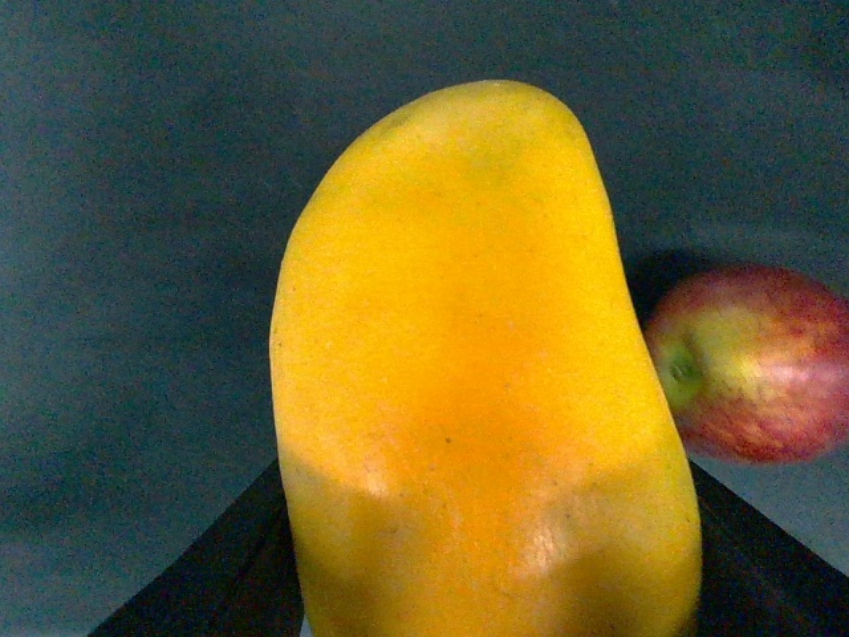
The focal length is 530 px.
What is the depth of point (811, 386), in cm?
16.3
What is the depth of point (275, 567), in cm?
7.6
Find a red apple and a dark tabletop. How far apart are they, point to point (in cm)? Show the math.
Red apple: at (756, 365), depth ~ 16.9 cm
Dark tabletop: at (120, 238), depth ~ 26.8 cm
Difference across the image ~ 26.9 cm
Depth difference = 26.8 - 16.9 = 9.9 cm
Distance = sqrt(difference across the image**2 + depth difference**2) = sqrt(26.9**2 + 9.9**2) = 28.7 cm
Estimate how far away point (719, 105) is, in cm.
25.3
